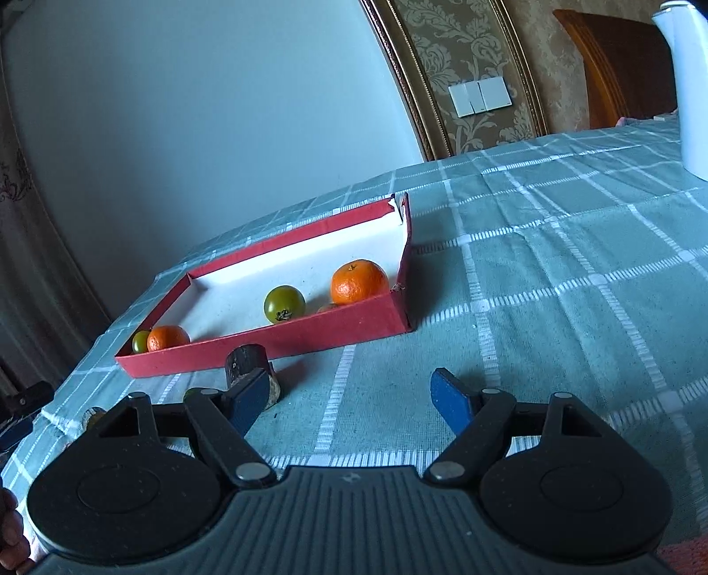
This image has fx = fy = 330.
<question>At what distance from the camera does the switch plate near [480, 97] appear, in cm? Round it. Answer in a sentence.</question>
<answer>The switch plate near [480, 97] sits about 73 cm away.</answer>
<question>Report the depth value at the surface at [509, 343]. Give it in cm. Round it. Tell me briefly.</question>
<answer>Looks like 17 cm.</answer>
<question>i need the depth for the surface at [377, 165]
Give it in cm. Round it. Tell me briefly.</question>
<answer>About 88 cm from the camera.</answer>
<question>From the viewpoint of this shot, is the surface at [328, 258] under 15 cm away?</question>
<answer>No.</answer>
